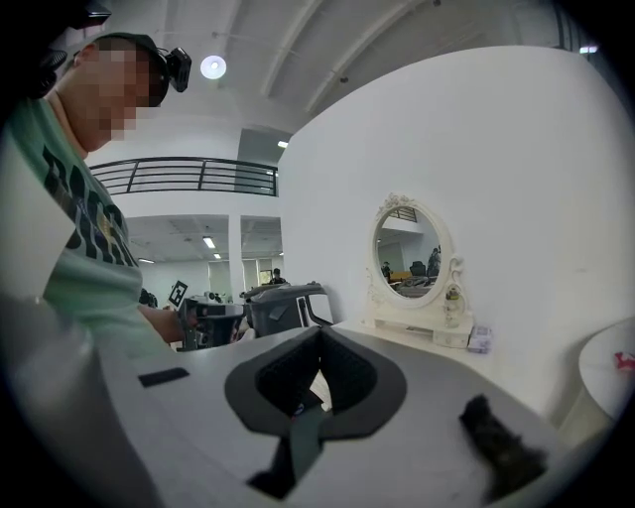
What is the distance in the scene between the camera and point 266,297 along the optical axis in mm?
1101

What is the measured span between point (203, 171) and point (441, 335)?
401.2 centimetres

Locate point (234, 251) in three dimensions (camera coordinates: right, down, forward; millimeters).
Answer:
(-1508, -38, 2387)

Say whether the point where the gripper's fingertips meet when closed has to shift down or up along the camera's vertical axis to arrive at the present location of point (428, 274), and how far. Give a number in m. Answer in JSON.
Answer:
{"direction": "down", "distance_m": 0.065}

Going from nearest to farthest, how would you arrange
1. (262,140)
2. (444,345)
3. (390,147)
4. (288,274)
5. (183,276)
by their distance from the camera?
(444,345)
(390,147)
(288,274)
(262,140)
(183,276)

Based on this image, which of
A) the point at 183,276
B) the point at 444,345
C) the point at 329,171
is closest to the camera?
the point at 444,345

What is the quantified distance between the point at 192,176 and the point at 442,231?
3783 mm

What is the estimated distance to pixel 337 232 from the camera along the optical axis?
1.389m

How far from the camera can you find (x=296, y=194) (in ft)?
7.256

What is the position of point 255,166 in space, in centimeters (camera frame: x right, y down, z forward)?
(-151.4, -201.7, 298.8)

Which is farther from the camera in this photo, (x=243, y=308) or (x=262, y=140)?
(x=262, y=140)

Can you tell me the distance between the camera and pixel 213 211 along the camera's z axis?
2266 millimetres

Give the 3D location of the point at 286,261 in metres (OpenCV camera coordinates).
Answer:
(-0.646, 0.143, 2.706)

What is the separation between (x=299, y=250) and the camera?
7.154ft

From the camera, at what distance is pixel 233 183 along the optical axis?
105.71 inches

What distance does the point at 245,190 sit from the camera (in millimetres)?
2830

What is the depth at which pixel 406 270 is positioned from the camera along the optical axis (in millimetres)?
870

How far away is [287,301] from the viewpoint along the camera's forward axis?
109.4 cm

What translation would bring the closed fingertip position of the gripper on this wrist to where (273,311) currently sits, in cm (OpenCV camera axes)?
(-34.4, 36.8, 92.0)

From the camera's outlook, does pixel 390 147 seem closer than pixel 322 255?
Yes

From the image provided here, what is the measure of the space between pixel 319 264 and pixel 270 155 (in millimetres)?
3774

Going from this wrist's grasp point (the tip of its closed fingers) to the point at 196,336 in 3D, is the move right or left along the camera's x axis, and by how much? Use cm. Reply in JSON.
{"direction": "left", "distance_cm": 23.4}

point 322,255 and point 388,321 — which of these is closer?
point 388,321

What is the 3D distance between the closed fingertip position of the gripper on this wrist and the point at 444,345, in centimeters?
81.4

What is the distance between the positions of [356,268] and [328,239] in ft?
1.524

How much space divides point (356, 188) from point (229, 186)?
2.795m
